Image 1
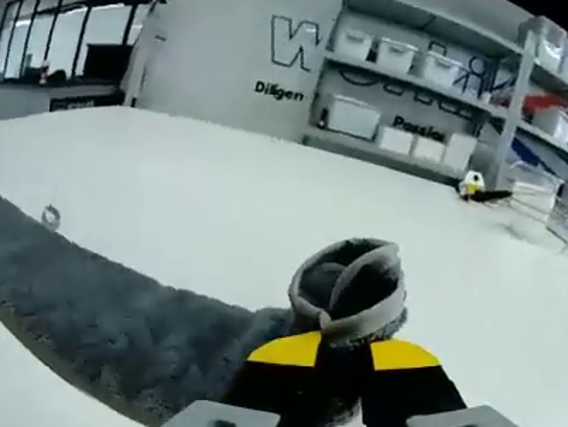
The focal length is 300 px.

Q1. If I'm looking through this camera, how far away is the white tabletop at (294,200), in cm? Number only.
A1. 48.3

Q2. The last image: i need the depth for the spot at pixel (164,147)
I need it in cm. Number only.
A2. 60.9

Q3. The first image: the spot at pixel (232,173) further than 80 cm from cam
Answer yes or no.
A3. no

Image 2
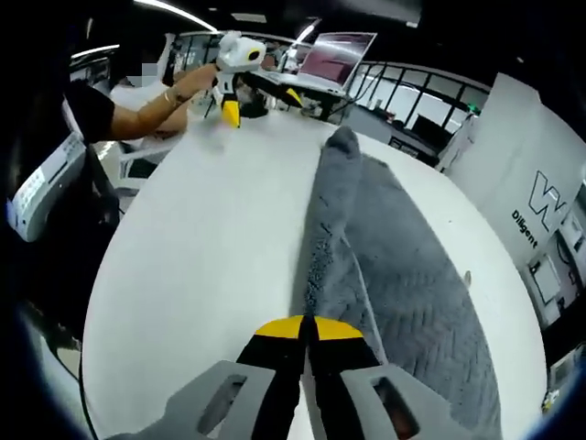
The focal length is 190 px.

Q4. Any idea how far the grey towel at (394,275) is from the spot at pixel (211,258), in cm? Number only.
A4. 17.7

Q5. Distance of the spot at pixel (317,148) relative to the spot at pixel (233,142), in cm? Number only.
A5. 17.7

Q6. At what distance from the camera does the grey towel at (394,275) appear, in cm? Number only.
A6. 18.6

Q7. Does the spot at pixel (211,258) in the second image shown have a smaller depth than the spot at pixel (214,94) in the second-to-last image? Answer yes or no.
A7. yes

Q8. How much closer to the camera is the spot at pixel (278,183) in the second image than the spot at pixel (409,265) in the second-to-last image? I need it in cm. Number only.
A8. 9.7

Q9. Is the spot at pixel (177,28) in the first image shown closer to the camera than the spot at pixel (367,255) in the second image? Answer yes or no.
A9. no

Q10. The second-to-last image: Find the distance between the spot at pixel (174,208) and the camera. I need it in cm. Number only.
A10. 36.0

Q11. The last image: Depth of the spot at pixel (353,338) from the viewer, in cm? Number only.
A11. 7.9

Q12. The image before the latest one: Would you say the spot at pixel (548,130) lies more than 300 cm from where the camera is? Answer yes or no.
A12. no

